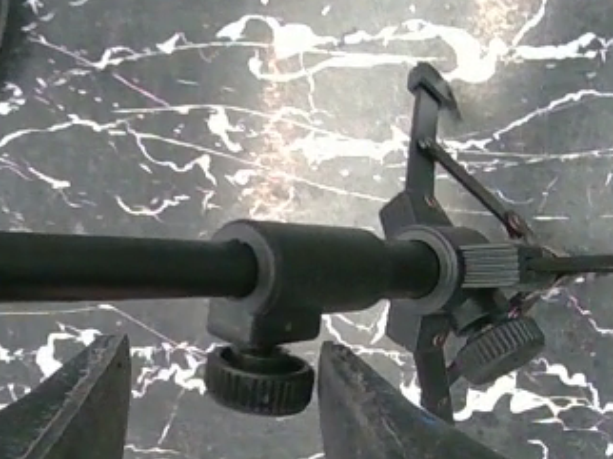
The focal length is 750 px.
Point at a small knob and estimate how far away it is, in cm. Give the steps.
Position in the image: (265, 383)
Edges: (256, 413), (261, 351)
Size in pixels = √((261 - 256)² + (413 - 351)²) = 62 px
Real size ≈ 1.2 cm
Distance from the camera = focal length · real size / size in pixels = 750 · 1.2 / 62 = 14.5 cm
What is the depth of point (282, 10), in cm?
32.1
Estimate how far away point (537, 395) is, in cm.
27.9
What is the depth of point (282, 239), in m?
0.138
